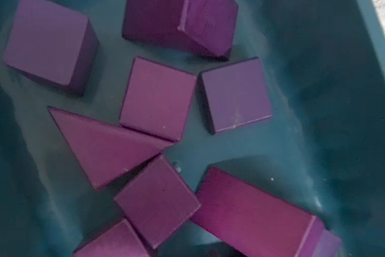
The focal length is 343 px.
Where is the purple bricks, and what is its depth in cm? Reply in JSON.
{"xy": [49, 50], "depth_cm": 14.4}
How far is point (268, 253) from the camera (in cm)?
15.0
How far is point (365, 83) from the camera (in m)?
0.13
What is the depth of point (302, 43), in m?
0.16
